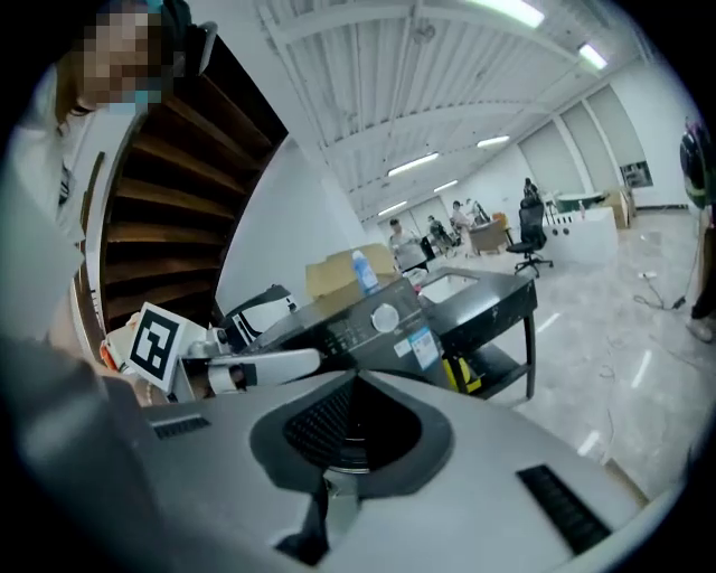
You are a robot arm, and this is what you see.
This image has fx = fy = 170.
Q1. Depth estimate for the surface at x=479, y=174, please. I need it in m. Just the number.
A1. 4.171

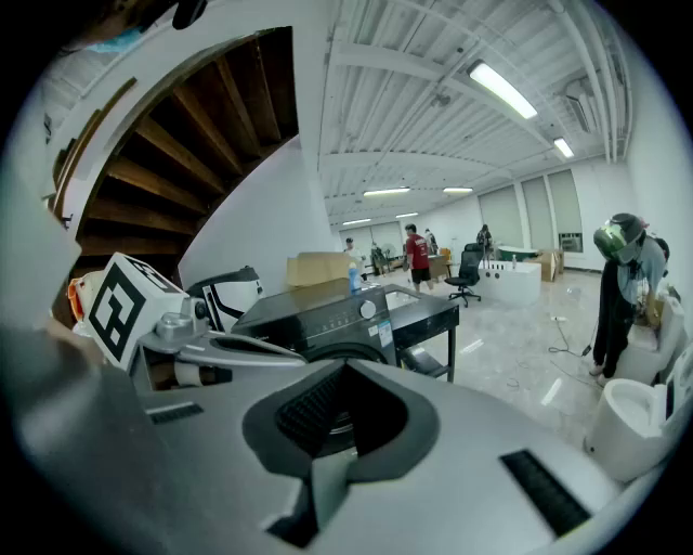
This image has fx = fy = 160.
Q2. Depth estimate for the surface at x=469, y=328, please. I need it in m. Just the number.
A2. 1.927

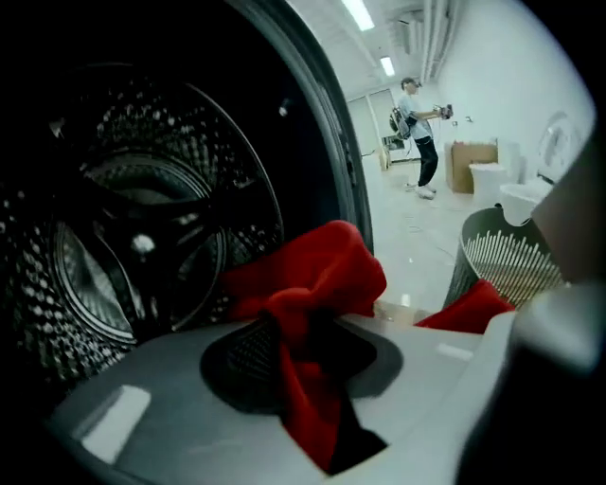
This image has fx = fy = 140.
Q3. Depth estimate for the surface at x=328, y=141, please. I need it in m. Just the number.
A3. 0.110

